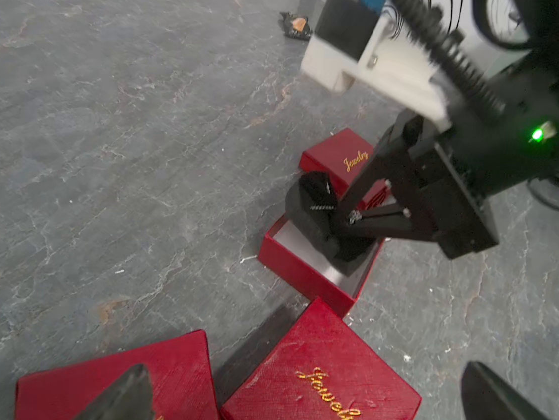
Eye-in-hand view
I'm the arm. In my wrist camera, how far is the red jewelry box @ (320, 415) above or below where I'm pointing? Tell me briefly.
9.5 cm down in the wrist view.
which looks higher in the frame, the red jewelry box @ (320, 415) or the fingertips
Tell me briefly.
The fingertips are higher in the frame.
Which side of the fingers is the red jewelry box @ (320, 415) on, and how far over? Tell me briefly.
Around 0.8 cm right.
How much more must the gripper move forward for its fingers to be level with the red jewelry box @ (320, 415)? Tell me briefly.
4.5 cm or so.
